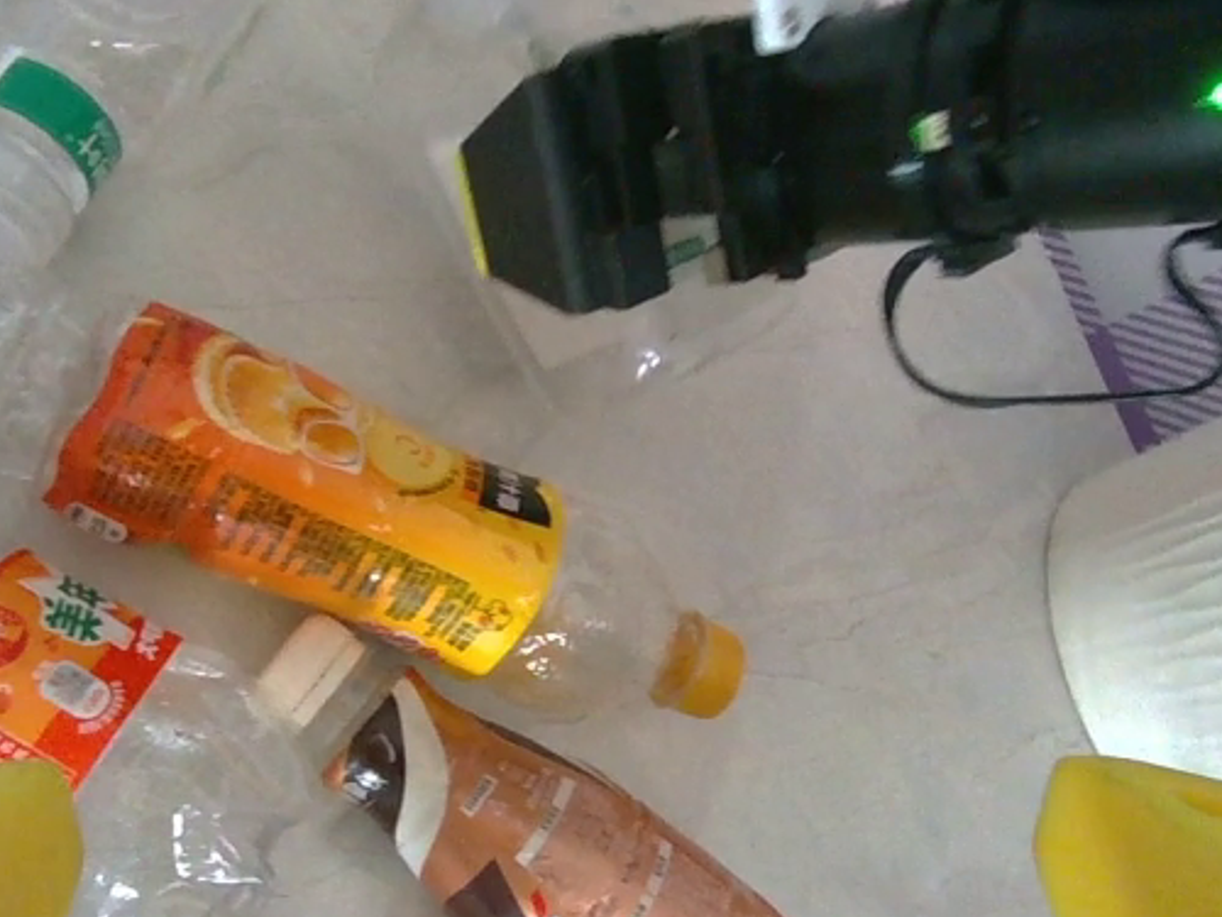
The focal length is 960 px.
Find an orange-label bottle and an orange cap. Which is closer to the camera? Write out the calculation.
Orange-label bottle: at (223, 451), depth ≈ 22.6 cm
Orange cap: at (705, 654), depth ≈ 29.3 cm
Compare the depths: 22.6 < 29.3
Closer: orange-label bottle
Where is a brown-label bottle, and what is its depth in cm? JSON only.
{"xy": [592, 908], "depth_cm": 23.5}
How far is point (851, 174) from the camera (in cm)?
22.1
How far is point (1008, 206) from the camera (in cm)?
20.5
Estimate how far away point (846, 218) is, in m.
0.23
